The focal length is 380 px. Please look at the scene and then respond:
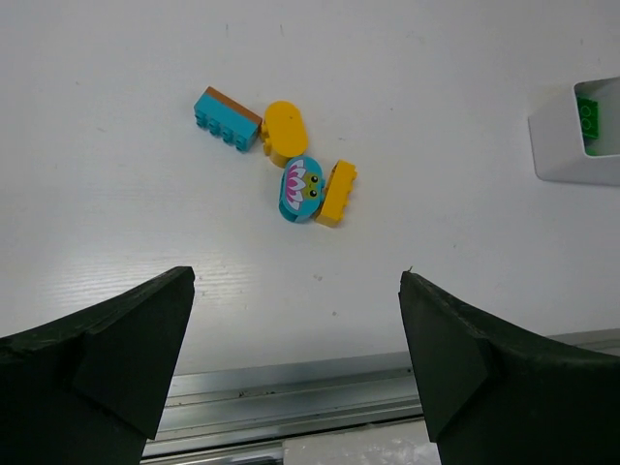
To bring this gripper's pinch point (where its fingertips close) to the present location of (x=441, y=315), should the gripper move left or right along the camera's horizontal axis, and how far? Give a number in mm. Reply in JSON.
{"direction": "right", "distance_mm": 41}

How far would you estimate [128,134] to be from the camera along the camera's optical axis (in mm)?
387

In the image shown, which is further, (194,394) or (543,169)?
(543,169)

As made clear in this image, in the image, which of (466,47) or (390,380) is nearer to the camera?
(390,380)

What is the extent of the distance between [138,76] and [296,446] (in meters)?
0.41

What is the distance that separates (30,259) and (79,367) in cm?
34.3

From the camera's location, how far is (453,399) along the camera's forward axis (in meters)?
0.09

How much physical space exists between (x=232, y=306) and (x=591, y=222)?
45.4 centimetres

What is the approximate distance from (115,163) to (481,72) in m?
0.46

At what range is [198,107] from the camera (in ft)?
1.23

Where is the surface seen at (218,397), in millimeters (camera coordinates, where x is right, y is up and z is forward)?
(-87, -153, 359)

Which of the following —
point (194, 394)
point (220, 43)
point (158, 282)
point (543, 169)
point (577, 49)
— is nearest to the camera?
point (158, 282)

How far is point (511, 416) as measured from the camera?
0.07 m

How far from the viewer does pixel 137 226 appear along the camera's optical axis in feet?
1.22

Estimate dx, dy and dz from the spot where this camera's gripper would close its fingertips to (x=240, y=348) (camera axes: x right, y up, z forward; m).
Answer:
(-0.061, -0.092, 0.218)

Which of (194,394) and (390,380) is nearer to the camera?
(194,394)

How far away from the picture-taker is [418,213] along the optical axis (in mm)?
433

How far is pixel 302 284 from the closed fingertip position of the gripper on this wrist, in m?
0.24

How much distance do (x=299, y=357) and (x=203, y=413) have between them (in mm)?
102

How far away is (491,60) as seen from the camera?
1.639 feet

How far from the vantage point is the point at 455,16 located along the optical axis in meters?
0.50

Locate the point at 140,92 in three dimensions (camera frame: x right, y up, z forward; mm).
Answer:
(-178, 151, 398)

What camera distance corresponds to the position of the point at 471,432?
0.08 metres

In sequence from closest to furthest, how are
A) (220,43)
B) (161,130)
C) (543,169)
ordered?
(161,130), (220,43), (543,169)

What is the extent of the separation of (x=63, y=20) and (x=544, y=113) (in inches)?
22.00

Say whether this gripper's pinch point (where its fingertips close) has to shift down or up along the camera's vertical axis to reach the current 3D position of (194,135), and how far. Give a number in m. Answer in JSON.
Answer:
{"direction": "up", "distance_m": 0.123}

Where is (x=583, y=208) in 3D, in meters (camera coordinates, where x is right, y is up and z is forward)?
(0.349, 0.035, 0.480)
